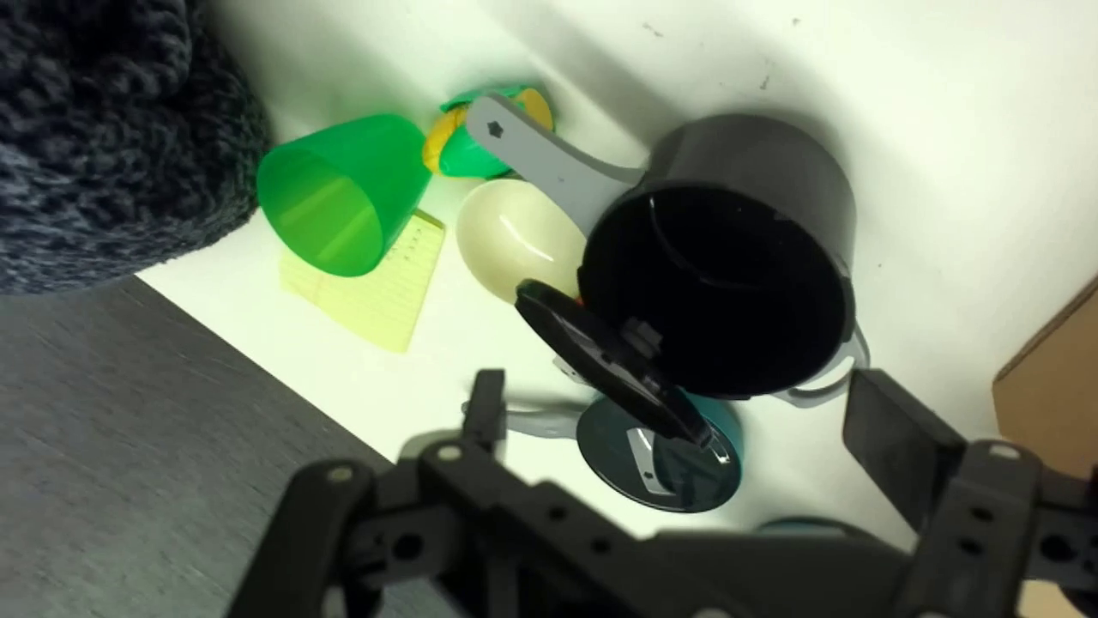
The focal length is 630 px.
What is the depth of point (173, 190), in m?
0.306
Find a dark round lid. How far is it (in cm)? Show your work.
Position in the image: (672, 475)
Edges: (576, 438), (739, 484)
Size in pixels = sqrt((739 - 576)**2 + (484 - 438)**2) = 169 px
Actual size ~ 11.4 cm
Depth = focal length * actual size / size in pixels = 630 * 11.4 / 169 = 42.5 cm
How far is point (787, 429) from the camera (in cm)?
41.1
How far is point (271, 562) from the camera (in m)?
0.088
